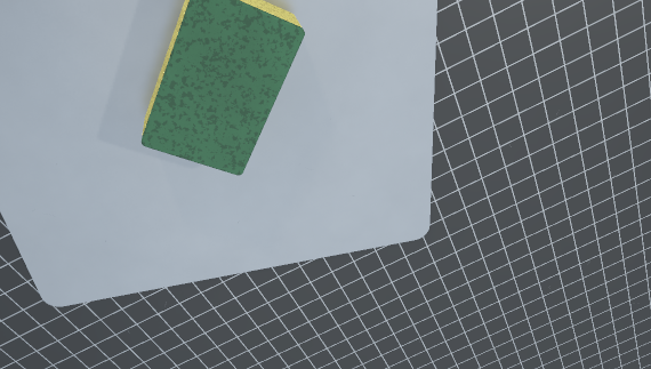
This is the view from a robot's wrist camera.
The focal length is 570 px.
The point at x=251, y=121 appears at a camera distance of 38.1 cm.
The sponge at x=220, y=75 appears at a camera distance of 36.1 cm.
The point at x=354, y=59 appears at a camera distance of 41.7 cm.
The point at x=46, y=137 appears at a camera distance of 39.8 cm.
